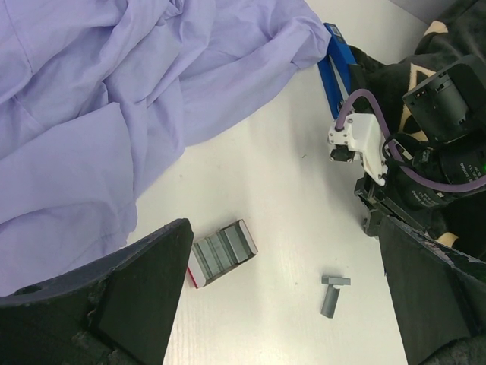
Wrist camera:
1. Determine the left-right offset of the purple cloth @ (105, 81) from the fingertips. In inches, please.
About 5.1 in left.
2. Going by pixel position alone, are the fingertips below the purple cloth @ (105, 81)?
Yes.
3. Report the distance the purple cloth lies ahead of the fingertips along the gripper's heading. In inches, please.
Around 5.0 in forward.
